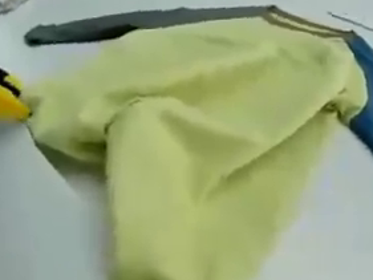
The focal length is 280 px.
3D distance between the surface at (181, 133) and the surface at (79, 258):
4 inches
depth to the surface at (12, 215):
6 inches
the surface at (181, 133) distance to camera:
7 inches
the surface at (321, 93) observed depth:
8 inches
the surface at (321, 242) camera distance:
5 inches
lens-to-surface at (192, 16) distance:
16 inches
